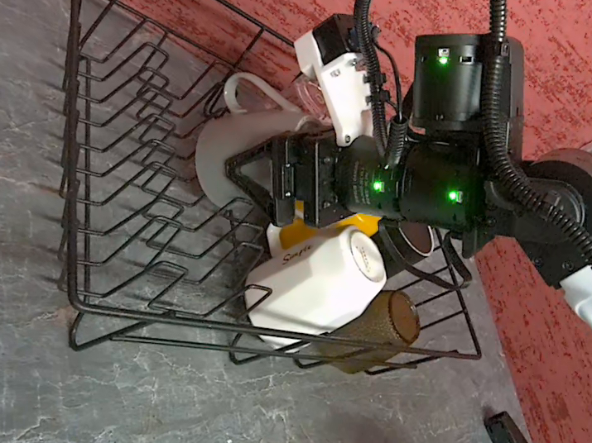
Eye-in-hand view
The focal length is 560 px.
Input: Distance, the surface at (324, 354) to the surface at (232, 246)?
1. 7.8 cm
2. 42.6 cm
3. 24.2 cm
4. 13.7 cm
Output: 4
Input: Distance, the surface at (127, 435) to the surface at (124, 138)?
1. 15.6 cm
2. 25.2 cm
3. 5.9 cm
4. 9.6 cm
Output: 2
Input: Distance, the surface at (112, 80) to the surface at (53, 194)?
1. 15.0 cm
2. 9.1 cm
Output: 1
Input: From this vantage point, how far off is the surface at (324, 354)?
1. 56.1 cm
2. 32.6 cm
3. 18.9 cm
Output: 1
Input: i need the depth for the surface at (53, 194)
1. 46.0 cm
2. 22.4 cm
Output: 1
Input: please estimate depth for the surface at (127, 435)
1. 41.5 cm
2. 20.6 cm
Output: 1
